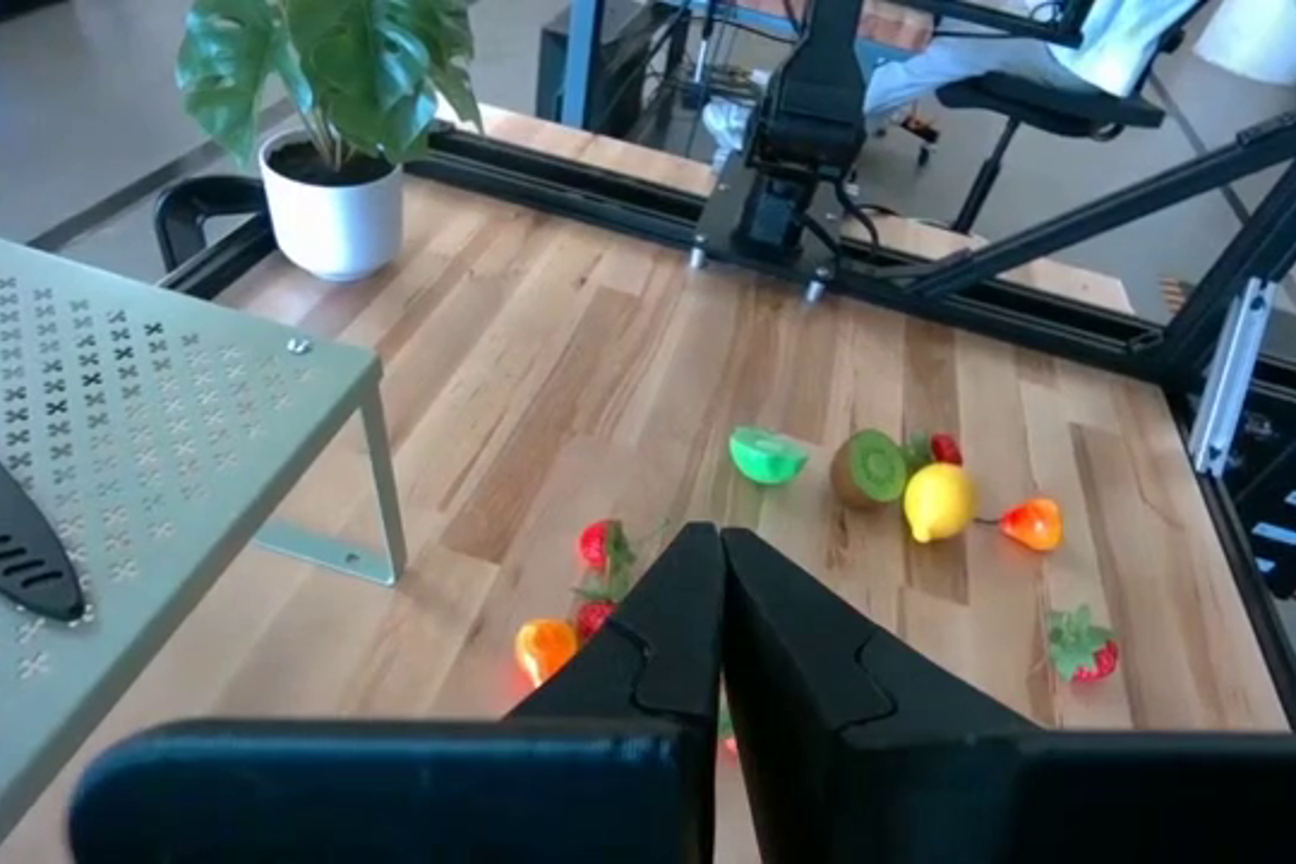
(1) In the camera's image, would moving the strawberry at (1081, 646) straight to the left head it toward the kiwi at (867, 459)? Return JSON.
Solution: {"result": "yes"}
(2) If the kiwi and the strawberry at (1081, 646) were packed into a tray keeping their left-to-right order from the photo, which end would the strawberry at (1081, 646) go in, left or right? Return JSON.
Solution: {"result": "right"}
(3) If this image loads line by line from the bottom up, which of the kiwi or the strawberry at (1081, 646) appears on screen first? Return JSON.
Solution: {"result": "the strawberry"}
